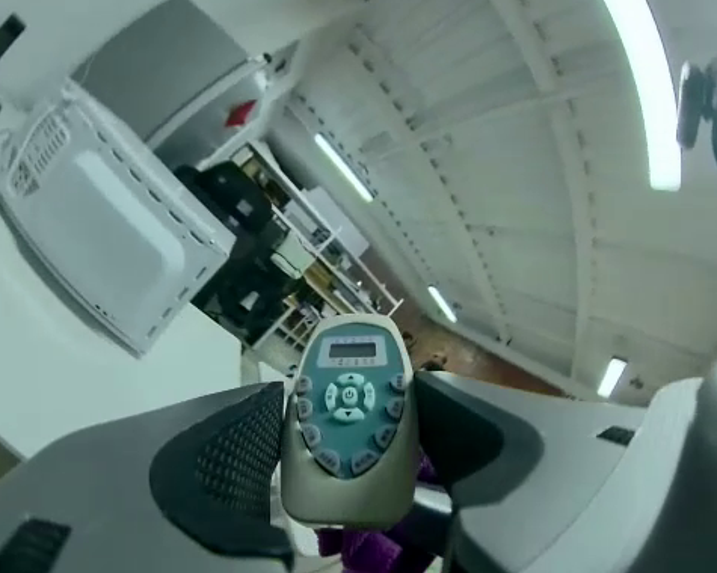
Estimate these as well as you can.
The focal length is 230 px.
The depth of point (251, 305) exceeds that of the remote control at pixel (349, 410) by 1.74 m.
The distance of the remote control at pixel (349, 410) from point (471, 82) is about 2.27 m.
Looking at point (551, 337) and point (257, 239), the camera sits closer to point (257, 239).
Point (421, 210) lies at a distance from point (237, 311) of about 2.86 m.
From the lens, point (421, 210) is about 3.31 m away.
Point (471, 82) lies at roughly 1.31 m from the camera.
